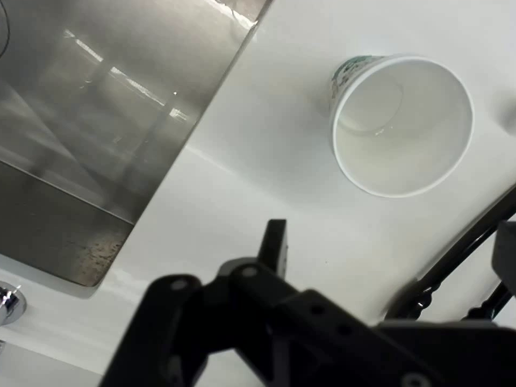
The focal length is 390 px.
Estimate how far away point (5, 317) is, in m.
0.395
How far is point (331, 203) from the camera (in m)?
0.396
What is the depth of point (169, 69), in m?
0.495
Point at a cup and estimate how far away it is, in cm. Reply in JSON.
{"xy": [401, 101], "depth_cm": 35.5}
